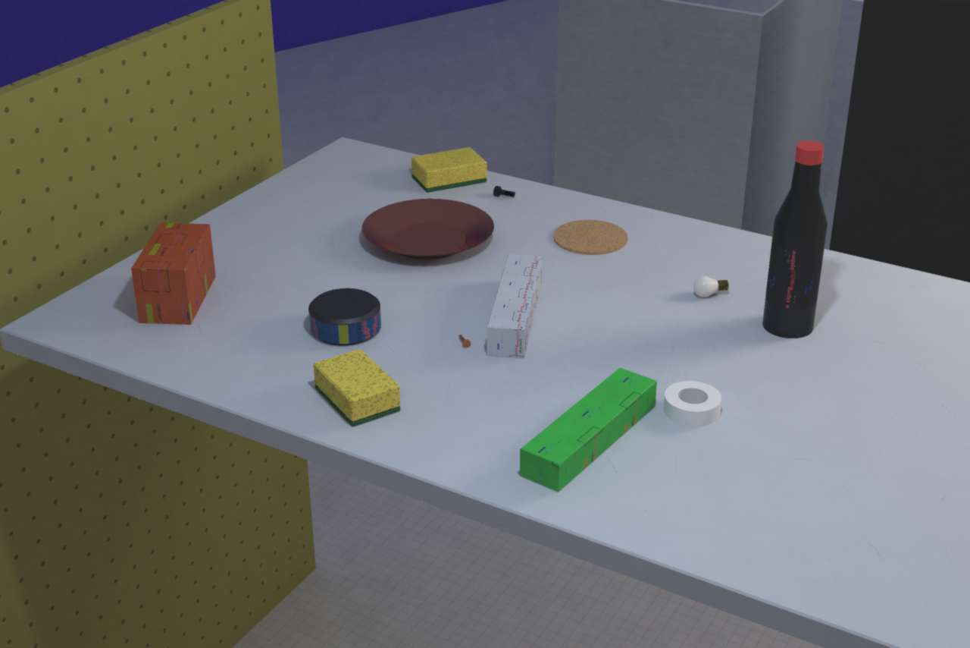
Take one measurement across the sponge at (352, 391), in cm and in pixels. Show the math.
Actual size: about 6.7 cm
Edges: (335, 409), (378, 366)
Apparent size = sqrt((378 - 335)^2 + (409 - 366)^2) = 61 px
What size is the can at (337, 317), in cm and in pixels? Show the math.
Actual size: about 8.3 cm
Edges: (309, 317), (380, 317)
Apparent size = 380 - 309 = 71 px
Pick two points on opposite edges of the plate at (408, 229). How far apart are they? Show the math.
Actual size: about 17.5 cm
Edges: (362, 229), (493, 229)
Apparent size = 493 - 362 = 131 px
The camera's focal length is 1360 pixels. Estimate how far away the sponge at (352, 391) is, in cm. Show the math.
Depth = focal length * actual size / apparent size = 1360 * 6.7 / 61 = 149.4 cm
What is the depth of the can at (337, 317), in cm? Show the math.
Depth = focal length * actual size / apparent size = 1360 * 8.3 / 71 = 159.0 cm
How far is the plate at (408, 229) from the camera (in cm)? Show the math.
Depth = focal length * actual size / apparent size = 1360 * 17.5 / 131 = 181.7 cm
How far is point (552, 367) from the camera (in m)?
1.551
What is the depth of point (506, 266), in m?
1.683
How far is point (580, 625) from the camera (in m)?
2.545
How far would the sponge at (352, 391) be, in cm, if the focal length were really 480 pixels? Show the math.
Depth = focal length * actual size / apparent size = 480 * 6.7 / 61 = 52.7 cm
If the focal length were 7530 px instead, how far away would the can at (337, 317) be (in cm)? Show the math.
Depth = focal length * actual size / apparent size = 7530 * 8.3 / 71 = 880.3 cm
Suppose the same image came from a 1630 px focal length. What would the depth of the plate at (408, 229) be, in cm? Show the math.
Depth = focal length * actual size / apparent size = 1630 * 17.5 / 131 = 217.7 cm
